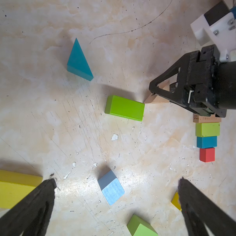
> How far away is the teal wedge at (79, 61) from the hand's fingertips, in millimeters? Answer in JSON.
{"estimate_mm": 159}
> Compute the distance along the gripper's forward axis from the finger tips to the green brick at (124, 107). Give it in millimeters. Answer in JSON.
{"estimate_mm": 131}
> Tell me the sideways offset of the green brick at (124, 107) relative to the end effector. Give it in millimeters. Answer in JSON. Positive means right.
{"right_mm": 18}
